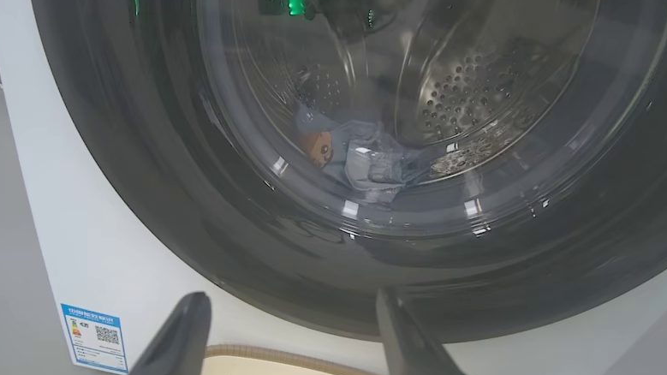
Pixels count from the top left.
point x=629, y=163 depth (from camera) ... 283 mm
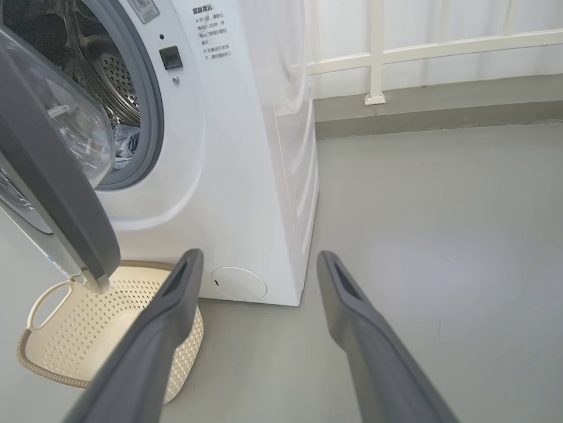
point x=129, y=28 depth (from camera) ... 276 mm
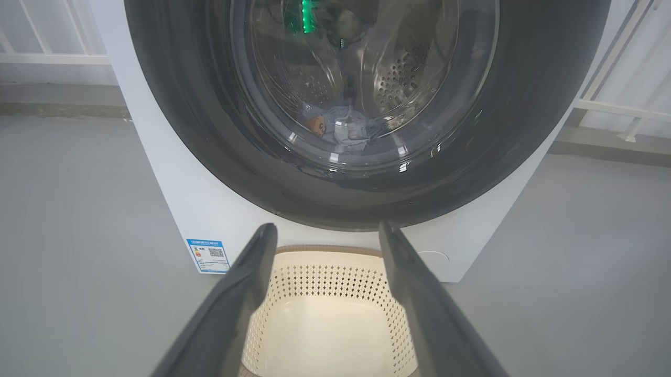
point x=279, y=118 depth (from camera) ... 345 mm
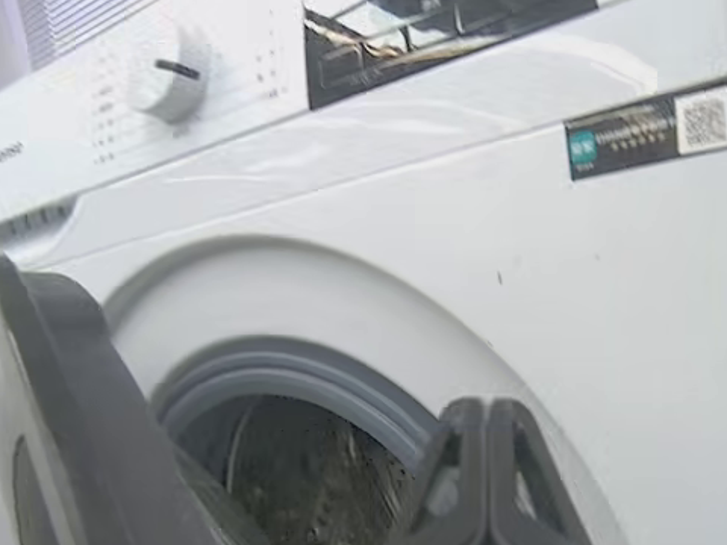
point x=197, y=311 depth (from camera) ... 414 mm
